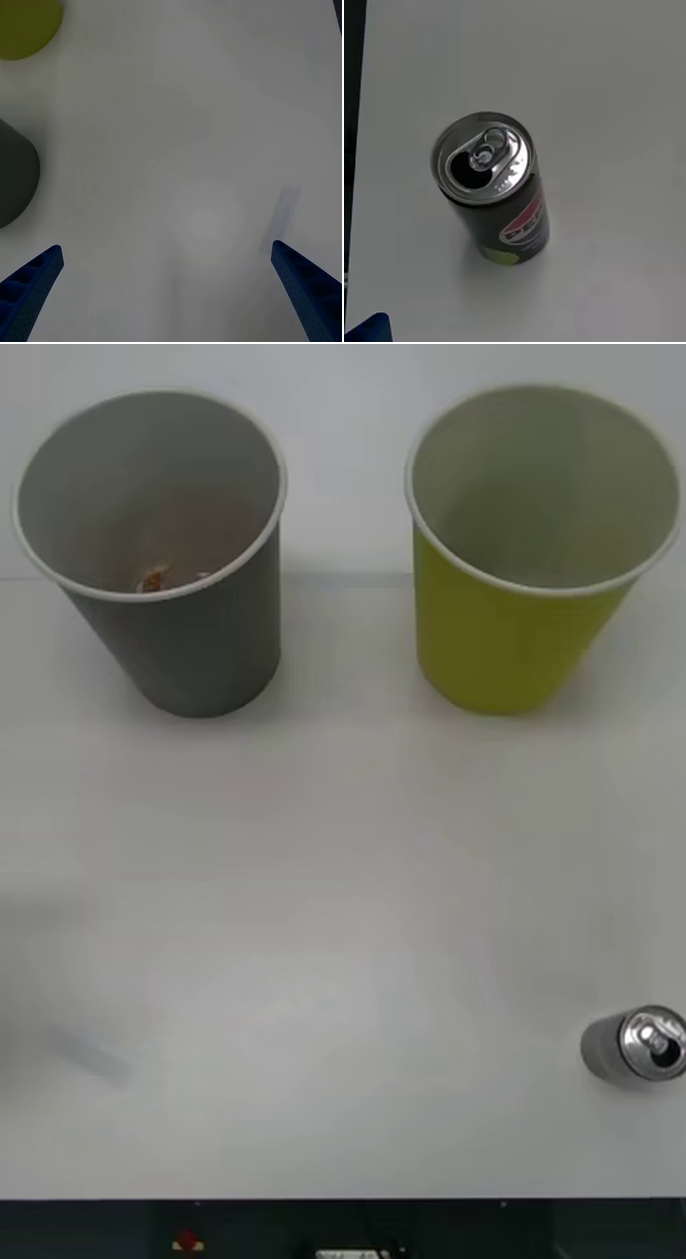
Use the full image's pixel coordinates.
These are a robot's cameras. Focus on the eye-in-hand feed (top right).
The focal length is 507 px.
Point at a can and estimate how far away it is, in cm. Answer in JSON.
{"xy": [494, 190], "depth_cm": 24.0}
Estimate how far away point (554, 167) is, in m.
0.357
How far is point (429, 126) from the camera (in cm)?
37.1
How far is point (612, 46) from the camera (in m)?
0.407
